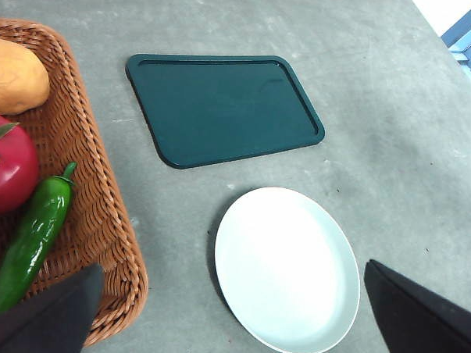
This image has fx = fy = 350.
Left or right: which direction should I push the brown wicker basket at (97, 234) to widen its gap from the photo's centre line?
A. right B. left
B.
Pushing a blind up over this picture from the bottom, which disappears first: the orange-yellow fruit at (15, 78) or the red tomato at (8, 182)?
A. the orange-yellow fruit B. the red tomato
B.
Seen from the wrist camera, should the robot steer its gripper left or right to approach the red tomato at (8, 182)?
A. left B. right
A.
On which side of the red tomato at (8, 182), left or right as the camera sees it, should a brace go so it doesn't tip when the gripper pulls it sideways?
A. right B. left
A.
